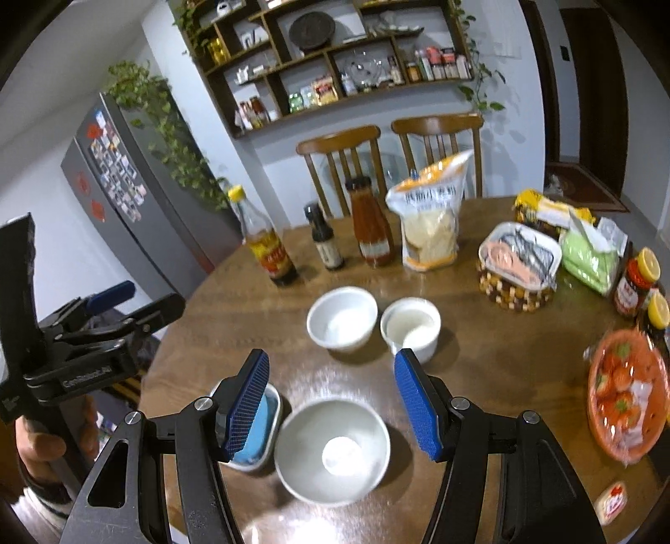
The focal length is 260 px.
Q: Next, the distance between point (487, 178) and the wide shallow white bowl @ (332, 450). A rough figure will do.
A: 157 cm
Q: Point to a medium round white bowl, then give the depth in centimeters.
A: (342, 317), 46 cm
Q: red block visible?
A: nope
Q: Roughly how far is the small deep white cup-like bowl @ (411, 327) from point (246, 451) in the actual scene? A rough figure will do.
A: 32 cm
Q: What distance is there between point (515, 357) and point (395, 309)? A rough figure will do.
A: 20 cm
Q: Where in the image do you see any tall bottles, and how far from the camera (in centimeters)?
A: (268, 238), 51 cm
